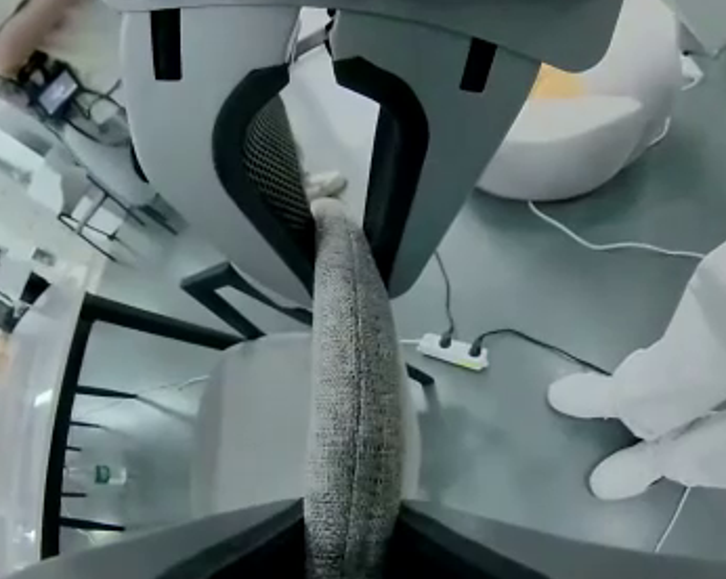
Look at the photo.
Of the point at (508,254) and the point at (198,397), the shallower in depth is the point at (508,254).
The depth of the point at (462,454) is 70 centimetres.
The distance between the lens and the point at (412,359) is 88 centimetres.
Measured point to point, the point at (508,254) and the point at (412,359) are 43 centimetres apart.
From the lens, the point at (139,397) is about 144 centimetres away.
